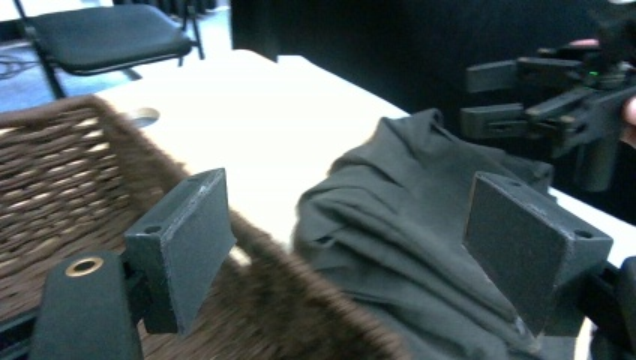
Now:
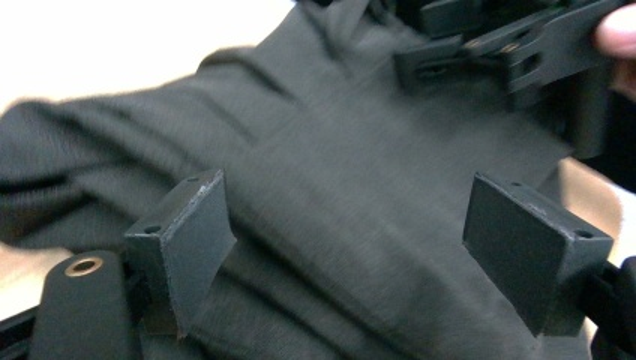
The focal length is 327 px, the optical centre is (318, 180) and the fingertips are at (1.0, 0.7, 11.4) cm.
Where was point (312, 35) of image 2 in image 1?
[398, 142]
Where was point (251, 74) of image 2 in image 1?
[373, 169]
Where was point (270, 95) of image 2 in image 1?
[389, 182]
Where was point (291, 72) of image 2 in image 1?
[391, 166]
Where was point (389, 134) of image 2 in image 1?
[453, 201]
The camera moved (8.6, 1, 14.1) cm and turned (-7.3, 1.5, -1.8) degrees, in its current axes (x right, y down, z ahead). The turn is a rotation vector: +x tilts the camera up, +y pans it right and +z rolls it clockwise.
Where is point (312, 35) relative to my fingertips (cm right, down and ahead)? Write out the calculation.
In image 1: (398, 142)
Lens distortion: small
With the camera's turn undone = (398, 142) rotated by (7.3, -1.5, 1.8) degrees = (393, 102)
Shift in x = 393 - 312 = 81 px
Pixels from centre = 393 - 318 = 75 px
Depth = (focal length · move right - pixels from centre · move ahead) / shift = (327 · 8.6 - 75 · 14.1) / 81 = (2812.2 - 1057.5) / 81 = 1754.7 / 81 = 21.7 cm
Right of the camera = (x - centre x) · depth / focal length = (312 - 318) · 21.7 / 327 = -0.4 cm
Down from the camera = (y - centre y) · depth / focal length = (35 - 180) · 21.7 / 327 = -9.6 cm
From the fingertips = (right, down, depth) - fingertips = (-0.4, -9.6, 21.7) - (1.0, 0.7, 11.4) = (-1.4, -10.3, 10.3) cm
Between the fingers? no
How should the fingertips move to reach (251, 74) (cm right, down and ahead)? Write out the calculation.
In image 1: (373, 169)
Lens distortion: small
With the camera's turn undone = (373, 169) rotated by (7.3, -1.5, 1.8) degrees = (366, 129)
Shift in x = 366 - 251 = 115 px
Pixels from centre = 366 - 318 = 48 px
Depth = (focal length · move right - pixels from centre · move ahead) / shift = (327 · 8.6 - 48 · 14.1) / 115 = (2812.2 - 676.8) / 115 = 2135.4 / 115 = 18.6 cm
Right of the camera = (x - centre x) · depth / focal length = (251 - 318) · 18.6 / 327 = -3.8 cm
Down from the camera = (y - centre y) · depth / focal length = (74 - 180) · 18.6 / 327 = -6.0 cm
From the fingertips = (right, down, depth) - fingertips = (-3.8, -6.0, 18.6) - (1.0, 0.7, 11.4) = (-4.8, -6.7, 7.2) cm
Between the fingers? no
